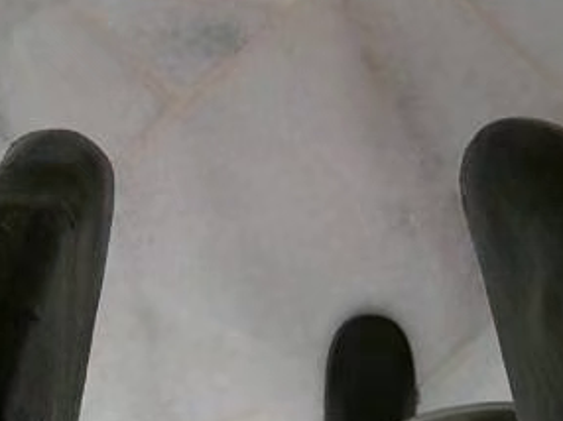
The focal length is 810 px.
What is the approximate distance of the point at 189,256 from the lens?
67.1cm

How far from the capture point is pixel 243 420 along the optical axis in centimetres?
66.6

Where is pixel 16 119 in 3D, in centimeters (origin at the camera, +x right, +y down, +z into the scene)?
(-23.1, -7.9, 68.3)

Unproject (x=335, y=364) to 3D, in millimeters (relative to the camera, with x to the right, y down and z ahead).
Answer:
(42, 120, 654)

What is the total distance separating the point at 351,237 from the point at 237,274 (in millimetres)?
98

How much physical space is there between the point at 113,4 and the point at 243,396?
0.348m

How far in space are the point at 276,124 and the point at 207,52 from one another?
8.7 centimetres

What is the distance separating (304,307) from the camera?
0.667 meters

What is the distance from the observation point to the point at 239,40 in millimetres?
676

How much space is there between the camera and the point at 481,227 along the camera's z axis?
0.102 meters

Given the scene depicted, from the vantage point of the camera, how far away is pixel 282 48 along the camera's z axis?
675mm

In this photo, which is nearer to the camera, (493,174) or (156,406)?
(493,174)

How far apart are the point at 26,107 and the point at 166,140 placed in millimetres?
128

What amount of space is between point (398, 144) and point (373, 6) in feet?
0.393

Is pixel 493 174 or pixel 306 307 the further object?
pixel 306 307

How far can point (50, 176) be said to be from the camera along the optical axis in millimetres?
80

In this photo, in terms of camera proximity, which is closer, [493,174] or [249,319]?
[493,174]

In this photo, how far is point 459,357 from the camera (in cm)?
66.2

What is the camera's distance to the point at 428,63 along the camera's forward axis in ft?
2.199

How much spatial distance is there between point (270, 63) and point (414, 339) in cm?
25.4

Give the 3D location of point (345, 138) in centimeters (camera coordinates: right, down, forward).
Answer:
(5.3, -6.1, 67.0)
